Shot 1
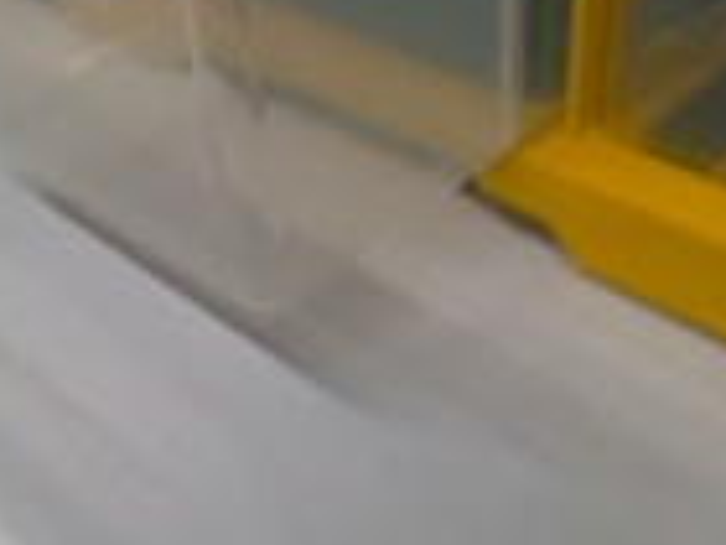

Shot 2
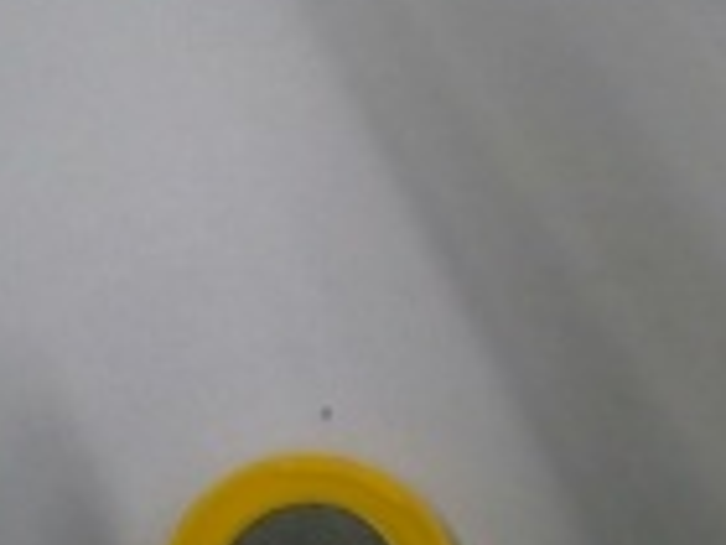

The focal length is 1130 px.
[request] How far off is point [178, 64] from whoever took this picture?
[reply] ~14.1 centimetres
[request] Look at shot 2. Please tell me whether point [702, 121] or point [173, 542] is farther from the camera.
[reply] point [702, 121]
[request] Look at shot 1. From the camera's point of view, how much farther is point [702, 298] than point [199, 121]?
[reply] ~4.2 centimetres
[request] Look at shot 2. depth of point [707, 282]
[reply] ~12.9 centimetres
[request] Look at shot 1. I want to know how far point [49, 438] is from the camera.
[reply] ~22.0 centimetres
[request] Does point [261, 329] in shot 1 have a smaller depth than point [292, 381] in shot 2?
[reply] no
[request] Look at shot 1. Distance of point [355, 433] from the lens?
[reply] ~21.6 centimetres
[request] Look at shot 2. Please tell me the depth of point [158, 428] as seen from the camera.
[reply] ~11.9 centimetres
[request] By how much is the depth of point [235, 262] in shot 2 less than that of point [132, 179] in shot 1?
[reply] 8.8 centimetres
